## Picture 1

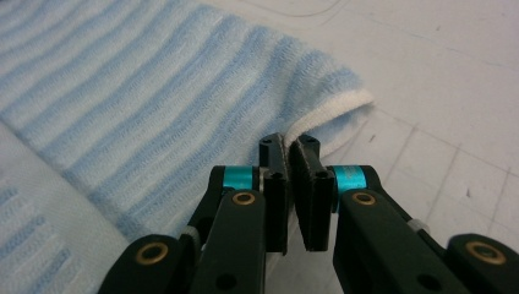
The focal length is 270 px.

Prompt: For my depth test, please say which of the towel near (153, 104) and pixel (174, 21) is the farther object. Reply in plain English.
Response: Of the towel near (153, 104) and pixel (174, 21), the one farther from the camera is pixel (174, 21).

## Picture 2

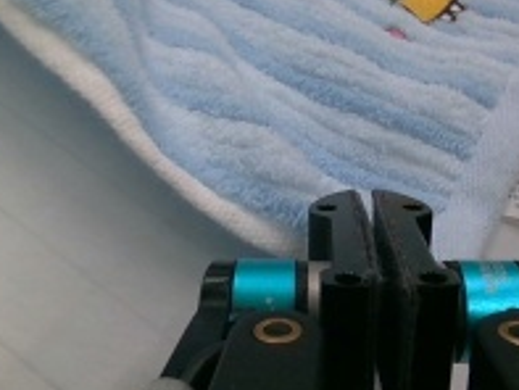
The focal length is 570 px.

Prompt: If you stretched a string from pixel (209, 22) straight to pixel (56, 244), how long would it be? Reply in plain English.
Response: Between pixel (209, 22) and pixel (56, 244), the distance is 7.6 centimetres.

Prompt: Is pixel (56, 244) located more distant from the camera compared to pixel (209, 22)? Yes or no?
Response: no

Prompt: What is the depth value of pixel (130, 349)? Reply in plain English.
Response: The range from the camera to pixel (130, 349) is 11.2 centimetres.

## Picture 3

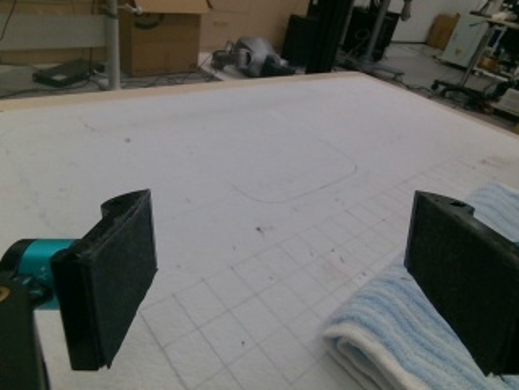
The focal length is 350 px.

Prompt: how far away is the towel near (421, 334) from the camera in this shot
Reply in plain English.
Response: The depth of the towel near (421, 334) is 19.8 centimetres.

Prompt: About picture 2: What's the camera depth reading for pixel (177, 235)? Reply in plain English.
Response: Seen from the camera, pixel (177, 235) lies at a depth of 12.0 centimetres.

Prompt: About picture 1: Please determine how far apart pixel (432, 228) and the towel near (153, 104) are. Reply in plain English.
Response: A straight line from pixel (432, 228) to the towel near (153, 104) would be 13.4 centimetres long.

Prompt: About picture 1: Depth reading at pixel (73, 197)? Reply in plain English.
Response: The camera is separated from pixel (73, 197) by 11.2 centimetres.

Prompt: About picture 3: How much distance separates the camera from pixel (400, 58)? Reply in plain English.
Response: Along the camera's viewing axis, pixel (400, 58) is 389.7 centimetres out.

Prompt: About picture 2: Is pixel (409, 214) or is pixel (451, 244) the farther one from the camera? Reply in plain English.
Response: Of pixel (409, 214) and pixel (451, 244), the camera is farther from pixel (451, 244).

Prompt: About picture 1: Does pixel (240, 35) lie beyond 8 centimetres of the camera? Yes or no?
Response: yes

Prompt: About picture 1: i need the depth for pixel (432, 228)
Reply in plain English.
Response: The camera's distance to pixel (432, 228) comes out to 10.0 centimetres.

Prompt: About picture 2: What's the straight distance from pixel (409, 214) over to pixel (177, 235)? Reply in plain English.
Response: Pixel (177, 235) lies at a distance from pixel (409, 214) of about 4.9 centimetres.

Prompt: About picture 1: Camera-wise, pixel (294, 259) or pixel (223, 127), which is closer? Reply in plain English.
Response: In the depth comparison of pixel (294, 259) and pixel (223, 127), the closer one is pixel (294, 259).

